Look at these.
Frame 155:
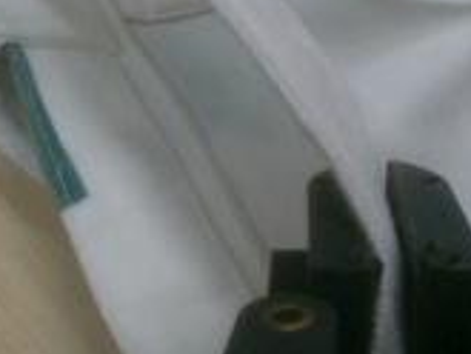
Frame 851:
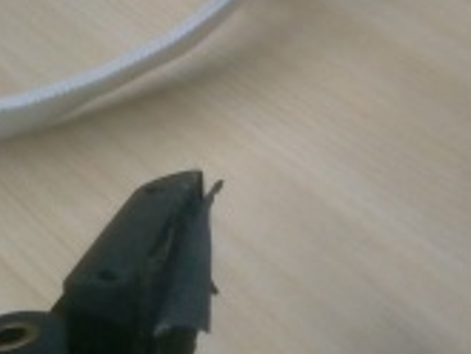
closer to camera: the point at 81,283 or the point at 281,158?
The point at 81,283, it seems.
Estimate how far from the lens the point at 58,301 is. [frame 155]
About 150 mm from the camera.
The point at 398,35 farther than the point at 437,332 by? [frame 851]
45 mm behind.
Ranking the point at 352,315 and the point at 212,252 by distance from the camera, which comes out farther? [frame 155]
I think the point at 212,252.
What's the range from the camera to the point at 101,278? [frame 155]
Estimated at 129 mm.
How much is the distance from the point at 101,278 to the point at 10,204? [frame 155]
My estimate is 43 mm.
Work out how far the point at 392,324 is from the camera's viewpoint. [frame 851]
Approximately 141 mm.
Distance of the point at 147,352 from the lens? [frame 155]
Roughly 120 mm from the viewpoint.
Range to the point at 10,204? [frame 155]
About 159 mm.
